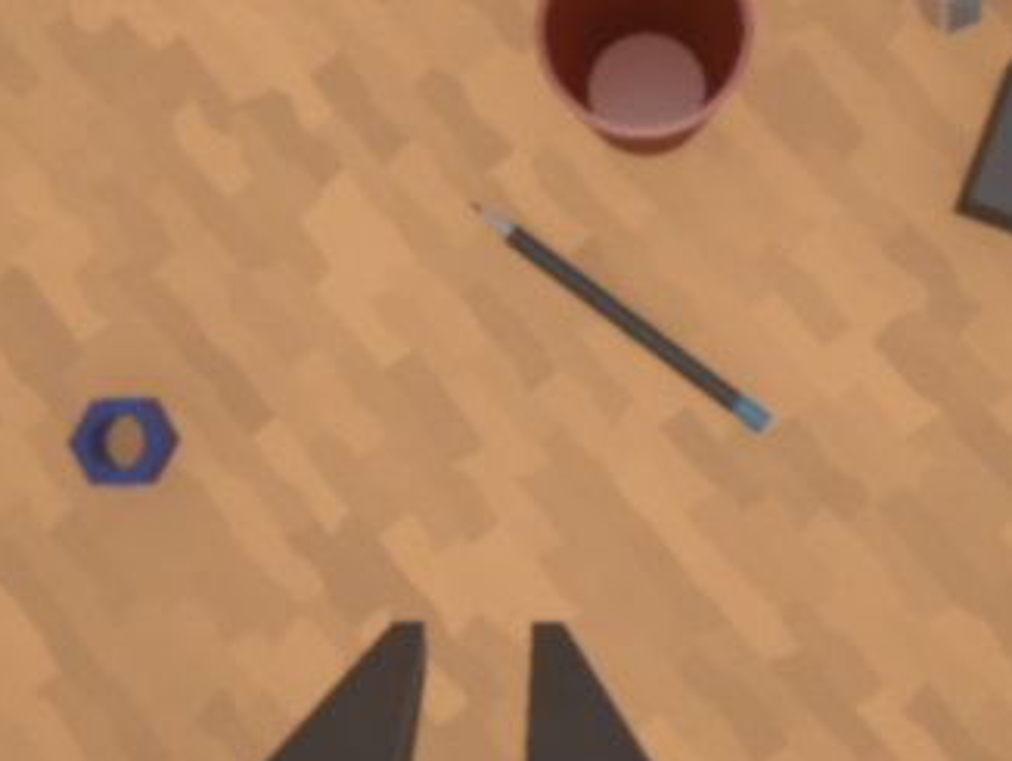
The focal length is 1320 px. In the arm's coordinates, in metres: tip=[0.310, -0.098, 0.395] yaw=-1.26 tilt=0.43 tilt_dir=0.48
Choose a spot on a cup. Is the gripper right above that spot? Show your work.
Cup: at (644, 35)
Where the gripper would land: (604, 500)
Error right in the picture ~ 0.014 m
Error up in the picture ~ 0.175 m
Picture right, in the arm's axes = (cos(yaw), sin(yaw)) = (cos(-1.26), sin(-1.26)) = (0.306, -0.952)
Picture up, in the arm's axes = (-sin(yaw), cos(yaw)) = (0.952, 0.306)
Move = error right * picture right + error up * picture up = 0.014 * (0.306, -0.952) + 0.175 * (0.952, 0.306) = (0.171, 0.040) m
New position = tip + move = (0.310, -0.098) + (0.171, 0.040) = (0.481, -0.058) m
Distance to move = sqrt(0.171**2 + 0.040**2) = 0.176 m
Lined up (within 0.02 m)? 0.176 >= 0.02, so no
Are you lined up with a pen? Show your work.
Pen: at (628, 321)
Where the gripper would land: (604, 500)
Error right in the picture ~ 0.008 m
Error up in the picture ~ 0.066 m
Picture right, in the arm's axes = (cos(yaw), sin(yaw)) = (cos(-1.26), sin(-1.26)) = (0.306, -0.952)
Picture up, in the arm's axes = (-sin(yaw), cos(yaw)) = (0.952, 0.306)
Move = error right * picture right + error up * picture up = 0.008 * (0.306, -0.952) + 0.066 * (0.952, 0.306) = (0.065, 0.013) m
New position = tip + move = (0.310, -0.098) + (0.065, 0.013) = (0.375, -0.085) m
Distance to move = sqrt(0.065**2 + 0.013**2) = 0.066 m
Lined up (within 0.02 m)? 0.066 >= 0.02, so no
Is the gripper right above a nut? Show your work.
Nut: at (94, 442)
Where the gripper would land: (604, 500)
Error right in the picture ~ -0.190 m
Error up in the picture ~ 0.020 m
Picture right, in the arm's axes = (cos(yaw), sin(yaw)) = (cos(-1.26), sin(-1.26)) = (0.306, -0.952)
Picture up, in the arm's axes = (-sin(yaw), cos(yaw)) = (0.952, 0.306)
Move = error right * picture right + error up * picture up = -0.190 * (0.306, -0.952) + 0.020 * (0.952, 0.306) = (-0.039, 0.187) m
New position = tip + move = (0.310, -0.098) + (-0.039, 0.187) = (0.271, 0.089) m
Distance to move = sqrt((-0.039)**2 + 0.187**2) = 0.191 m
Lined up (within 0.02 m)? 0.191 >= 0.02, so no
